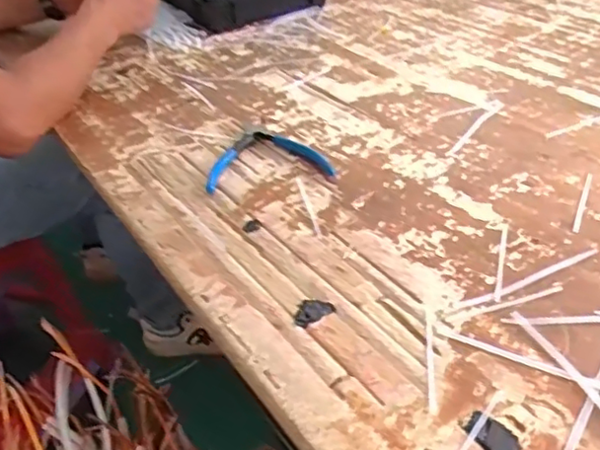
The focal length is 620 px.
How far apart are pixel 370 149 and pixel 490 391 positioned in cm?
33.2

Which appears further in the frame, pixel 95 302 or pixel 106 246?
pixel 95 302

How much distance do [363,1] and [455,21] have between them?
0.611ft

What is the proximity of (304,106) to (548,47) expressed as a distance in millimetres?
371

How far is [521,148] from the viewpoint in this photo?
2.145 feet

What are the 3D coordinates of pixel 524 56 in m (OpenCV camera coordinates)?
(0.308, -0.231, 0.850)

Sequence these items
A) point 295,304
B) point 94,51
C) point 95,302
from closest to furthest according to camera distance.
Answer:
1. point 295,304
2. point 94,51
3. point 95,302

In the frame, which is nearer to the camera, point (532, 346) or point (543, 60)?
point (532, 346)

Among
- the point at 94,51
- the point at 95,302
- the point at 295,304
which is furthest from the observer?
the point at 95,302

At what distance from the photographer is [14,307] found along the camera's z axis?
1.123 meters

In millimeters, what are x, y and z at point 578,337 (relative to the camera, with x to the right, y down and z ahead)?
(197, 79, 439)

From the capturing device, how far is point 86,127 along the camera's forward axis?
2.449 feet

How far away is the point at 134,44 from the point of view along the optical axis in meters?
0.983

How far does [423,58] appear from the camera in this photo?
0.862m

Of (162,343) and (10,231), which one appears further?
(162,343)

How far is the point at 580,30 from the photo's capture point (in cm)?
90.8

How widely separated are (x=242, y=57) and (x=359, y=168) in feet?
1.164

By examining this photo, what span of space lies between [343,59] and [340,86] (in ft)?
0.288

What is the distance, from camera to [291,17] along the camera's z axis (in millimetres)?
1019

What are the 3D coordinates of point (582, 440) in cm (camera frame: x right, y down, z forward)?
(17.1, 13.0, 37.5)

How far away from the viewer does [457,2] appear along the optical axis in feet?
3.439

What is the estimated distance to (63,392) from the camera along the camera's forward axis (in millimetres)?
794

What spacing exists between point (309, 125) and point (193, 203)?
0.189 m
